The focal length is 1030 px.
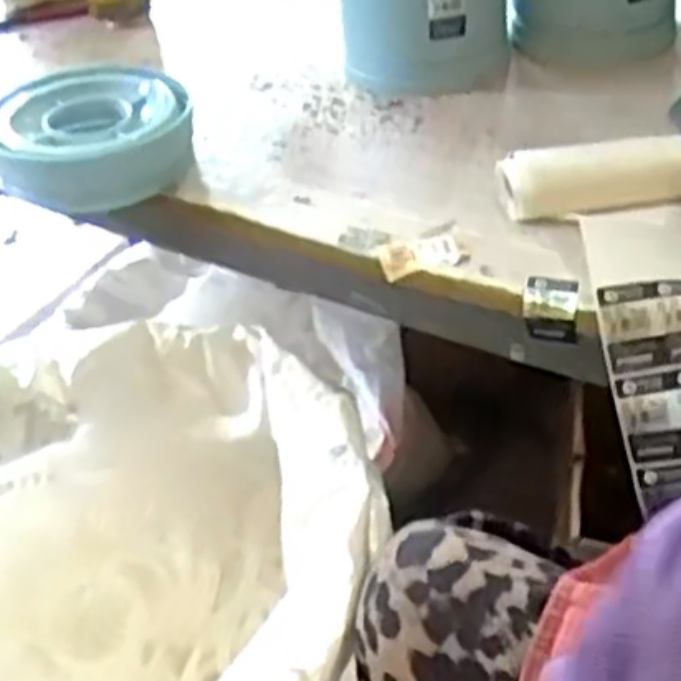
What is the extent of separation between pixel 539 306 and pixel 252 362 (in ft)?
0.688

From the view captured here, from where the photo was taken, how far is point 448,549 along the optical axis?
21.56 inches

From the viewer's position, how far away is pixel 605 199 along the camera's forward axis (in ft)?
2.273

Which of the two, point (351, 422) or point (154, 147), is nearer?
point (351, 422)

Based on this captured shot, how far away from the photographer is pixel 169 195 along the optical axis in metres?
0.766

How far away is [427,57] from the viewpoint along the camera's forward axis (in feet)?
2.894

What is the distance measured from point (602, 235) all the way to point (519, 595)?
24.1 cm

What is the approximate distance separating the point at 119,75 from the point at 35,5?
0.290 m

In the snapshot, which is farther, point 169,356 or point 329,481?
point 169,356

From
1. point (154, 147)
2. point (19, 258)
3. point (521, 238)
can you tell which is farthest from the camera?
point (19, 258)

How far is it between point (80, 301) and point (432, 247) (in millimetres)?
530

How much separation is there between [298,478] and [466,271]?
0.175 m

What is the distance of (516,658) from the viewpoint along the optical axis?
0.508 m

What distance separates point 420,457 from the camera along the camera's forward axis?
1.316 meters

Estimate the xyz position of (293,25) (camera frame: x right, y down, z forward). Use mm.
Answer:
(-54, -356, 1143)

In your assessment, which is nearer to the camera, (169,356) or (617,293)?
(617,293)

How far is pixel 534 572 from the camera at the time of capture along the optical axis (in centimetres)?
53.7

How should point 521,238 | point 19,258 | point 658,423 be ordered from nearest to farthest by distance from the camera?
point 658,423, point 521,238, point 19,258

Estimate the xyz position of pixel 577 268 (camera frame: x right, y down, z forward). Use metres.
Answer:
(0.151, -0.045, 0.645)

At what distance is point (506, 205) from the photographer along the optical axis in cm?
70.6

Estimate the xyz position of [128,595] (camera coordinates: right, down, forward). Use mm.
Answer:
(-141, 169, 729)

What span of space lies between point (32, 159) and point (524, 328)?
365mm

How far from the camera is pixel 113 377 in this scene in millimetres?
745
